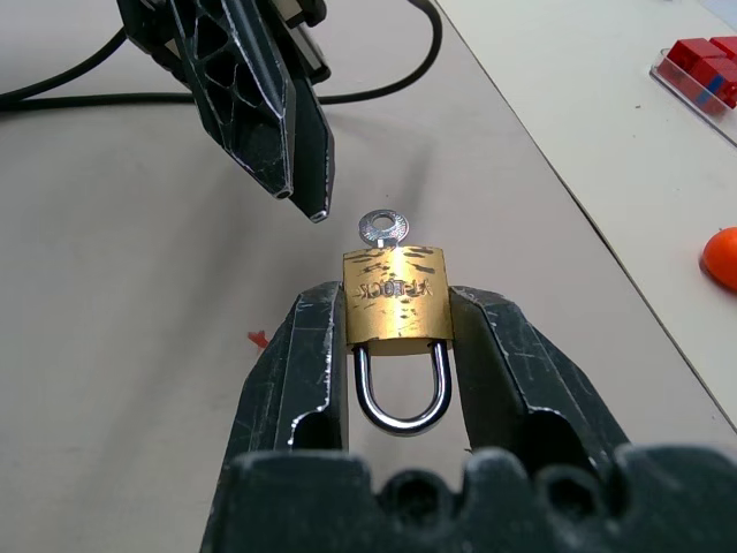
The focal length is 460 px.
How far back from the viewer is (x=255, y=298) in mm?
192

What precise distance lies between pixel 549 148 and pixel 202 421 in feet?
0.797

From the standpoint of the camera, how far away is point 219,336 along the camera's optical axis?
18.1 centimetres

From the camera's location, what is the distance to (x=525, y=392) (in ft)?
0.214

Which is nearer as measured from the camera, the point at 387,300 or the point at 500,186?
the point at 387,300

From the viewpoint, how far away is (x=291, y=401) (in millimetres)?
64

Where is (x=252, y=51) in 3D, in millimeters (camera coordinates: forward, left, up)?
(112, 27, 56)

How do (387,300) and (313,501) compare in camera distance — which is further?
(387,300)

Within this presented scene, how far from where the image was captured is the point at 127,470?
0.148m

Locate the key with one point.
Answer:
(382, 226)

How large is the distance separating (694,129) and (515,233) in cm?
20.5

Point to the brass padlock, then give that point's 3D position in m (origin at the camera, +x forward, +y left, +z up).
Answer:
[396,305], at (0.098, -0.007, -0.006)

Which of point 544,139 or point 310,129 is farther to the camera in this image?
point 544,139

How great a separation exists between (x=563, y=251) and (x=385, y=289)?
0.525ft

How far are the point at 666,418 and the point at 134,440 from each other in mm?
202

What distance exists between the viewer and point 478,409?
0.268 feet

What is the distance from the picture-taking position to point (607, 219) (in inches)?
9.61

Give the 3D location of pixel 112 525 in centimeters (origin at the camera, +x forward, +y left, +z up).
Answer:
(13.8, 7.7, -7.7)

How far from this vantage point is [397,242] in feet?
0.363
